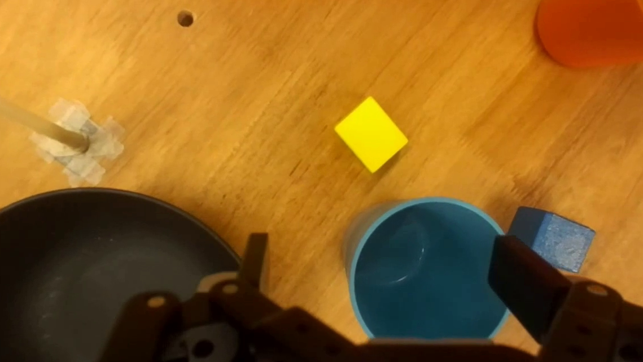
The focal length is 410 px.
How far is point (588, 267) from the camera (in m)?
0.282
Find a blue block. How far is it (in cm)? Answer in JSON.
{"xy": [559, 240], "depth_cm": 24.7}
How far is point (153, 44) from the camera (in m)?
0.251
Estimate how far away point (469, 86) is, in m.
0.265
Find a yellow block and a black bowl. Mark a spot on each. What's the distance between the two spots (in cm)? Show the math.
Yellow block: pixel (371, 134), depth ≈ 23.6 cm
Black bowl: pixel (78, 248), depth ≈ 24.7 cm
Offset in the image plane ≈ 18.5 cm
Depth offset = 24.7 - 23.6 = 1.1 cm
Straight-line distance = sqrt(offset in the image plane^2 + depth offset^2) = sqrt(18.5^2 + 1.1^2) = 18.5 cm
